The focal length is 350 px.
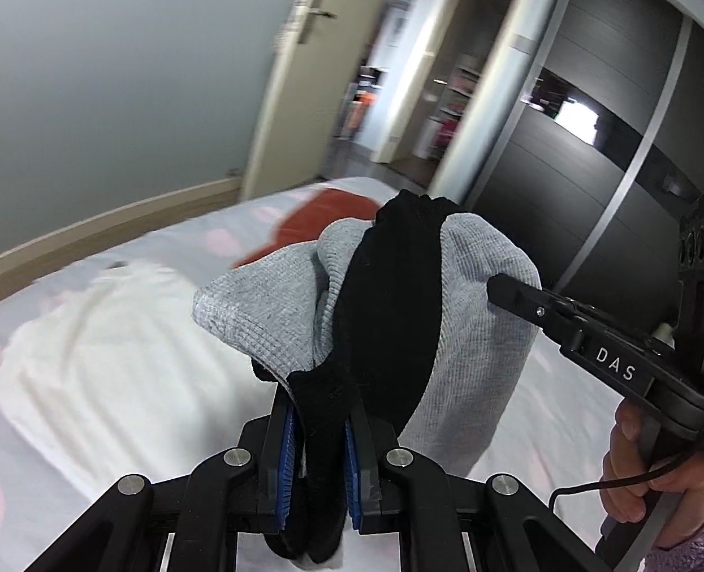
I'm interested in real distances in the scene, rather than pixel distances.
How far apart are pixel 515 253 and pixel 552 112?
197.4cm

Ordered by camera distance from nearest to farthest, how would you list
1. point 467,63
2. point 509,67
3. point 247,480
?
point 247,480 → point 509,67 → point 467,63

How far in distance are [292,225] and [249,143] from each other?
146.0 centimetres

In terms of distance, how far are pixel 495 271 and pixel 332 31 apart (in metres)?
1.882

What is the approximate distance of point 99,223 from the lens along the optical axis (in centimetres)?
114.4

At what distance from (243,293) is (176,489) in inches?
2.73

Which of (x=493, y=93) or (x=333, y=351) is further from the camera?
(x=493, y=93)

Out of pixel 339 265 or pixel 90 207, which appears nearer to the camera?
pixel 339 265

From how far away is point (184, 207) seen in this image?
4.846ft

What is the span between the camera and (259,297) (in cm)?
11.7

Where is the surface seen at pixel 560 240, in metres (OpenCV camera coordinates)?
(1.173, -0.260, 1.691)

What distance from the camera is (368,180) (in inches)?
42.16

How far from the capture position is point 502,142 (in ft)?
5.563

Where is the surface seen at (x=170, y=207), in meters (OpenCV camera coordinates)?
(-0.841, -0.379, 1.445)

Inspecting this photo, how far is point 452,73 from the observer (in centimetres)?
352.6

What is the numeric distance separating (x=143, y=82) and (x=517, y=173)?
6.038 ft

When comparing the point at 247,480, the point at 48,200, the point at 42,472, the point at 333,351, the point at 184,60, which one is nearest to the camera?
the point at 247,480

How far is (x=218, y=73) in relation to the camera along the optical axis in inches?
47.56

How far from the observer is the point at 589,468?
1.502 feet

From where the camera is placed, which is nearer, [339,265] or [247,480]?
[247,480]

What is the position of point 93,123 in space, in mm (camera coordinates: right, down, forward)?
(-881, -591, 868)

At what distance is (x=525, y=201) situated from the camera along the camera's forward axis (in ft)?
5.710

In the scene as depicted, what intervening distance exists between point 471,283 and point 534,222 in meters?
1.873
